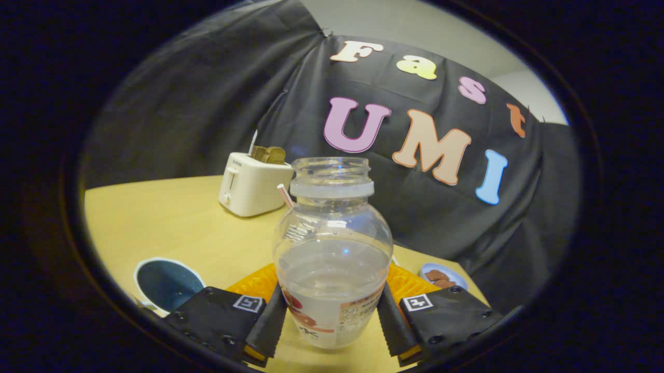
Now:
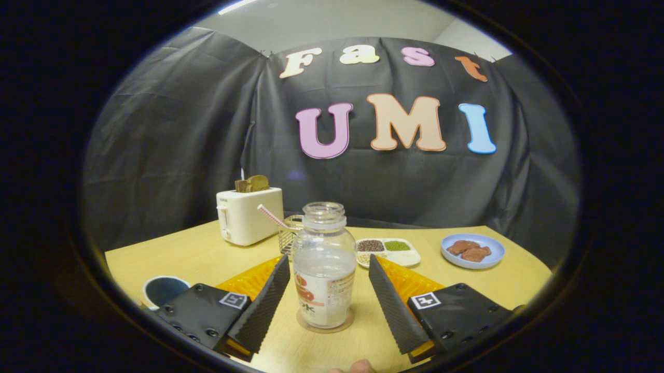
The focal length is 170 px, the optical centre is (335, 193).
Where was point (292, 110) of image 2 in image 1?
[329, 94]
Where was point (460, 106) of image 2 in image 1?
[487, 152]
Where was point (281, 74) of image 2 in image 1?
[332, 56]
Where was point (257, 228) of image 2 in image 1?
[260, 201]
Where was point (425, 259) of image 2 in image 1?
hidden
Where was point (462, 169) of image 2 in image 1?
[461, 208]
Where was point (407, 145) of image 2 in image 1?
[425, 169]
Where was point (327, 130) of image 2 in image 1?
[356, 125]
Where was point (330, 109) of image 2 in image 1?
[367, 106]
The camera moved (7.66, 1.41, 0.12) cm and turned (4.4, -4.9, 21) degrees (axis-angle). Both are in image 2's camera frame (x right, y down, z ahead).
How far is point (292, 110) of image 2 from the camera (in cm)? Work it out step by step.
In image 1: (329, 94)
Lens distortion: too large to triangulate
Depth ≈ 80.6 cm
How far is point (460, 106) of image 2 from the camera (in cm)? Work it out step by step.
In image 1: (487, 152)
Lens distortion: too large to triangulate
Depth ≈ 52.8 cm
